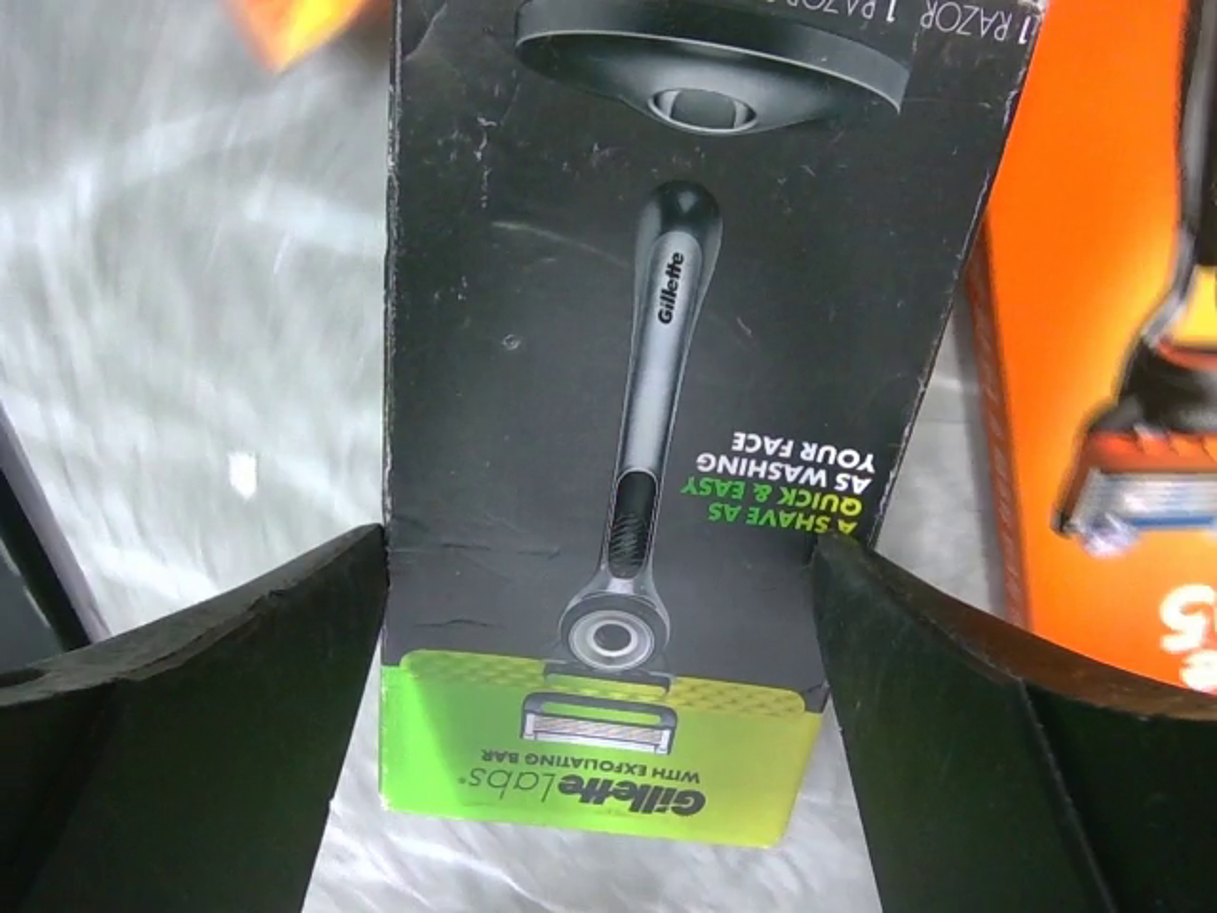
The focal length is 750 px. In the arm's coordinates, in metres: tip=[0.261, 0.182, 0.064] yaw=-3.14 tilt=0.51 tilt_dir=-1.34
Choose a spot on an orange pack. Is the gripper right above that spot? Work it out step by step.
Orange pack: pixel (1092, 265)
Where the gripper would land: (596, 545)
Offset right in the image ≈ 0.097 m
Offset up in the image ≈ 0.051 m
Image right, in the arm's axes = (cos(yaw), sin(yaw)) = (cos(-3.14), sin(-3.14)) = (-1.000, -0.002)
Image up, in the arm's axes = (-sin(yaw), cos(yaw)) = (0.002, -1.000)
Move = offset right × image right + offset up × image up = 0.097 × (-1.000, -0.002) + 0.051 × (0.002, -1.000) = (-0.097, -0.051) m
Target = tip + move = (0.261, 0.182) + (-0.097, -0.051) = (0.164, 0.131) m
Distance to move = √((-0.097)² + (-0.051)²) = 0.110 m
Lined up (within 0.02 m)? 0.110 ≥ 0.02, so no
